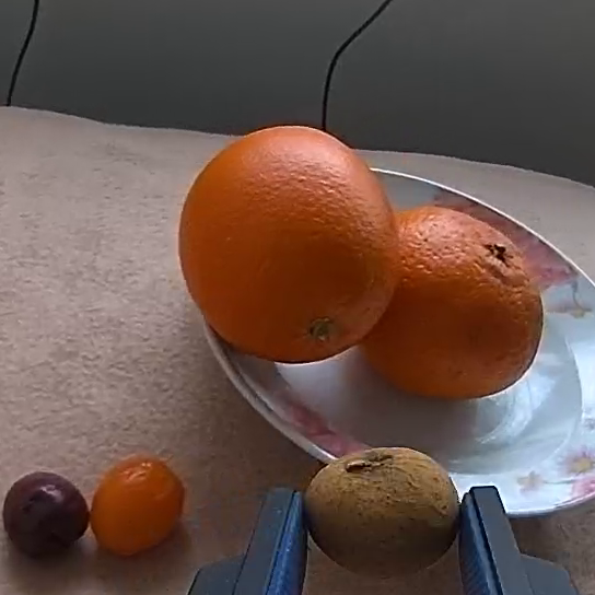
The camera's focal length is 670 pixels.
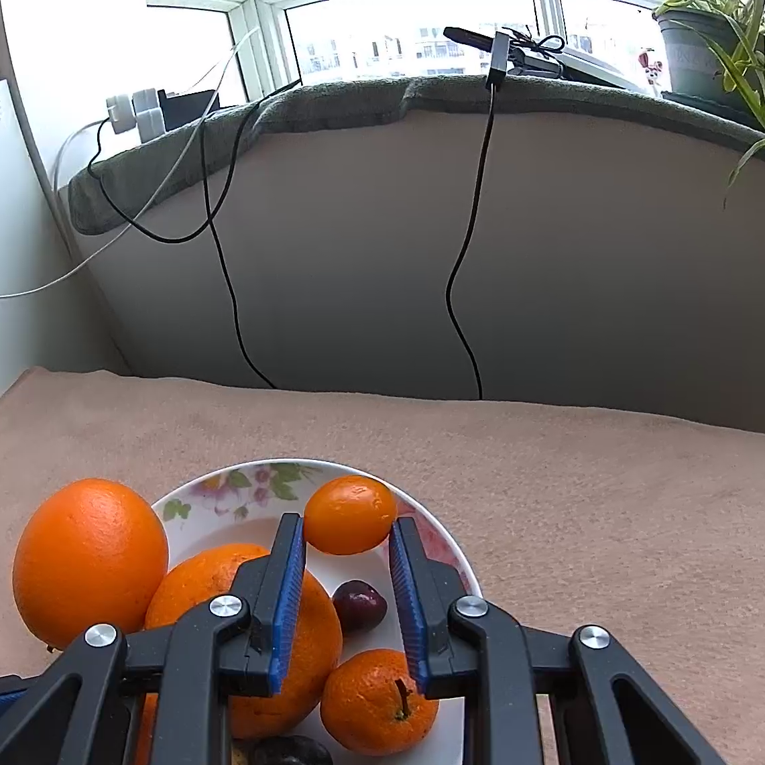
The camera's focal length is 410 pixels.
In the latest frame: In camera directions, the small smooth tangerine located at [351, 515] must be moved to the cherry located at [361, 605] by 0.5 cm to the right, 4.5 cm down and 3.4 cm forward.
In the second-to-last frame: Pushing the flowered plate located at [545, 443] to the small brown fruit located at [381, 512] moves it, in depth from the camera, closer
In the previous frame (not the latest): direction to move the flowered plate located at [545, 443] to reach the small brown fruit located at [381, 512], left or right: left
